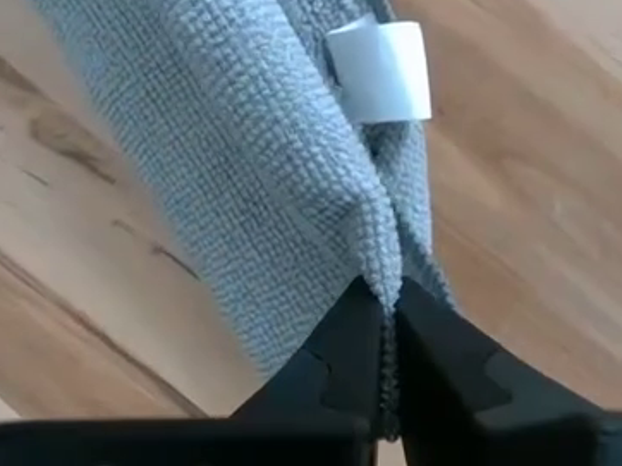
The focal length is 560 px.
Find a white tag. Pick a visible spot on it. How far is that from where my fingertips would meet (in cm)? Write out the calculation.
Where the fingertips would meet: pixel (387, 301), depth: about 10.9 cm
White tag: pixel (380, 71), depth: about 13.0 cm
Ahead = object depth - fingertip depth = 13.0 - 10.9 = 2.1 cm
Right of the fingertips: about 0.0 cm
Down from the fingertips: about -5.0 cm
Straight-line distance = sqrt(ahead^2 + right^2 + down^2) = sqrt(2.1^2 + 0.0^2 + (-5.0)^2) = 5.4 cm
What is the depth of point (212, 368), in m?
0.16
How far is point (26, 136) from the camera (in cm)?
16.0
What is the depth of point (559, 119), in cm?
13.2
